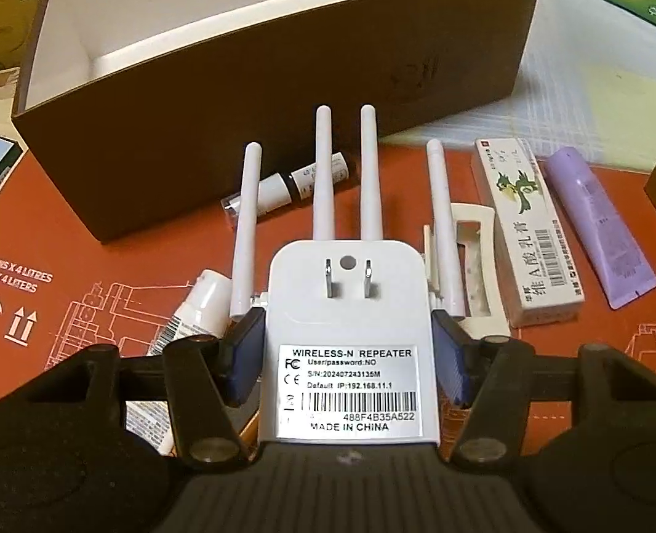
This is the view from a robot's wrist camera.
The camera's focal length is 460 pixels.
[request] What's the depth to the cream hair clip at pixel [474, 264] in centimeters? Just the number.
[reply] 24.0
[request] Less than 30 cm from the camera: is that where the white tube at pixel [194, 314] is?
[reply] yep
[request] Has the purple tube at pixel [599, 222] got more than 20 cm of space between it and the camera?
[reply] yep
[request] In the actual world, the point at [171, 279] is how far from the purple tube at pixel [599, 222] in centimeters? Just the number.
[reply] 27.2
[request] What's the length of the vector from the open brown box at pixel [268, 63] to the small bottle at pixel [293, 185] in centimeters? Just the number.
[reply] 8.2
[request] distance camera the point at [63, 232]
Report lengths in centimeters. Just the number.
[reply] 29.8
